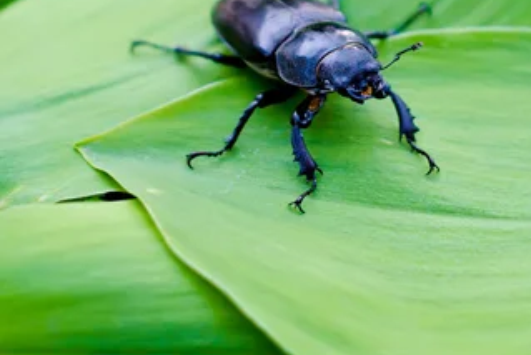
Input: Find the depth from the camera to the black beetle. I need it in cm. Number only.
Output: 21.7
